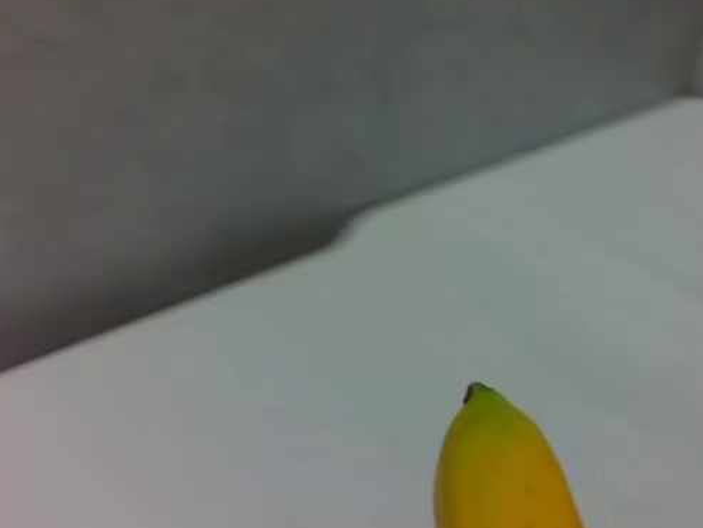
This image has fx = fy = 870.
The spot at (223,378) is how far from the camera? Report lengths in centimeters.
49.2

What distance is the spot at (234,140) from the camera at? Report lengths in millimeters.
524

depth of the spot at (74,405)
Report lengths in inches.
18.6

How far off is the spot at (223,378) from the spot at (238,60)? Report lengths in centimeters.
18.2

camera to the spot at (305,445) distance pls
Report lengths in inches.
17.9

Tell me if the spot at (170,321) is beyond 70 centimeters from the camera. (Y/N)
N

